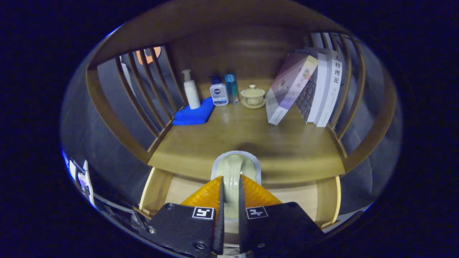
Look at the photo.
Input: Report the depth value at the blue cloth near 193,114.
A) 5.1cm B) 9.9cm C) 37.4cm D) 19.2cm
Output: C) 37.4cm
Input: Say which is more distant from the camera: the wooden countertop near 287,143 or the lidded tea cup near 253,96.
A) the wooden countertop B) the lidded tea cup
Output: B) the lidded tea cup
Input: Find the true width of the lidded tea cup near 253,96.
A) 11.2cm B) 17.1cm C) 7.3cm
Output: C) 7.3cm
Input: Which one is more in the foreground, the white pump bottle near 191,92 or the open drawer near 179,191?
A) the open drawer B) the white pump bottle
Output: A) the open drawer
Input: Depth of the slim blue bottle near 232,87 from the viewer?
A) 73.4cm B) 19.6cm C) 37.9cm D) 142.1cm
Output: C) 37.9cm
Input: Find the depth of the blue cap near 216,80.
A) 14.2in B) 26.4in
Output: A) 14.2in
